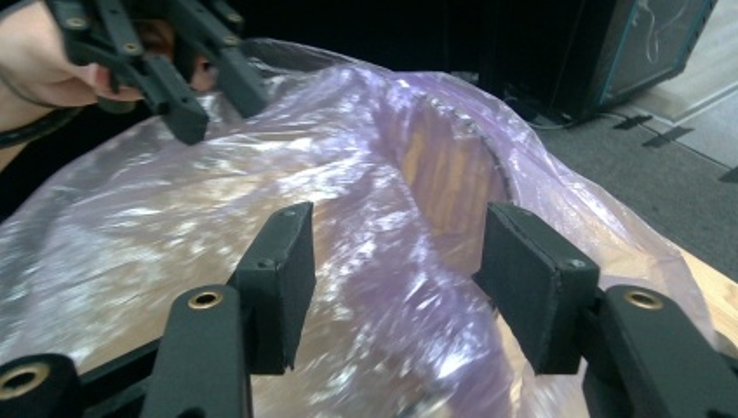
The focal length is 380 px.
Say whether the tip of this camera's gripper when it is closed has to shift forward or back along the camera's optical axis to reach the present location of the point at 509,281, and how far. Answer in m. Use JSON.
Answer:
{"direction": "back", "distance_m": 0.023}

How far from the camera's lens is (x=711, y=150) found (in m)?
1.379

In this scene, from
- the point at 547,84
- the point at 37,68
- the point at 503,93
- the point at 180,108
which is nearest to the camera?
the point at 180,108

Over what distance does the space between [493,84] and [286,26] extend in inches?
35.94

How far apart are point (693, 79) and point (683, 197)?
82.3 centimetres

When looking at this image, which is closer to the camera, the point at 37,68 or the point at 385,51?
the point at 37,68

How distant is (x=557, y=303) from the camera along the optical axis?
71 mm

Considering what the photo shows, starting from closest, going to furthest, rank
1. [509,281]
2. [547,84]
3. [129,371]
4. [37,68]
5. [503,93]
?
[129,371], [509,281], [37,68], [547,84], [503,93]

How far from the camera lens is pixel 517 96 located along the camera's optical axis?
64.43 inches

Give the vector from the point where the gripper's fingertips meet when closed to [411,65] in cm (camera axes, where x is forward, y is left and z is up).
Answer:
(134.2, -15.9, 55.8)

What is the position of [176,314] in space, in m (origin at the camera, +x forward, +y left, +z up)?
(0.061, 0.031, -0.017)

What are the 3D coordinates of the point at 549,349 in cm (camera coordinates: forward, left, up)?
(7.5, -3.6, -2.8)

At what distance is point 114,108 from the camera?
0.880 feet

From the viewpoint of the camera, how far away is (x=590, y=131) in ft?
5.004

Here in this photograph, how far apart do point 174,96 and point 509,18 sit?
1.515 meters

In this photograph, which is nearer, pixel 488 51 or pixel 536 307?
pixel 536 307

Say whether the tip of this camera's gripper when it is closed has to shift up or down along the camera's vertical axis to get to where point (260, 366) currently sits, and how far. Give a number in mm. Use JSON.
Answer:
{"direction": "down", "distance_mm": 26}

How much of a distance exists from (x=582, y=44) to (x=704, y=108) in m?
0.706

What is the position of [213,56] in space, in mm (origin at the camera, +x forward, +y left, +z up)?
(210, 86, 85)

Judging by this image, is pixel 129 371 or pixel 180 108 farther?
pixel 180 108

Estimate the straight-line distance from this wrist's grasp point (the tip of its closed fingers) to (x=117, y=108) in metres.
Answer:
0.257

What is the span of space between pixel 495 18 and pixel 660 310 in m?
1.593

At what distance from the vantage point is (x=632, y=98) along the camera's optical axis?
1641 millimetres

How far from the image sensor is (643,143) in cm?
144.2

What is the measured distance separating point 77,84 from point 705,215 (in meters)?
1.572

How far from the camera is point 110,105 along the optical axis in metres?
0.264

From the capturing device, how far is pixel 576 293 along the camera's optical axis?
0.229 feet
